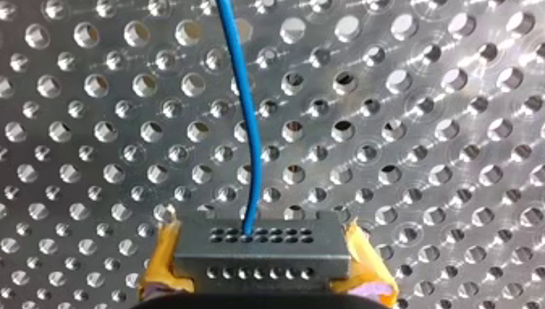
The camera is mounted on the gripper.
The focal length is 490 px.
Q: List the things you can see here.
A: Perforated metal surface, blue cable, grey block with holes, yellow-orange pieces
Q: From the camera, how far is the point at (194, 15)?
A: The depth is 0.184 metres.
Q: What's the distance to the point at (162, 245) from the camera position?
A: The depth is 0.124 metres.
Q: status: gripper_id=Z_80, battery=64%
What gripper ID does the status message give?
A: Z_80
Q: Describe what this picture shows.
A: A grey block with rows of small holes, flanked by yellow-orange pieces, is seen against a shiny metal surface full of holes, with a blue cable running up from the block.
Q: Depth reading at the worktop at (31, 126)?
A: 0.207 metres.
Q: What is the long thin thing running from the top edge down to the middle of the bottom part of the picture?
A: A blue cable
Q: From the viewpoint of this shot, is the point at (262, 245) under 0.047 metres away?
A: no
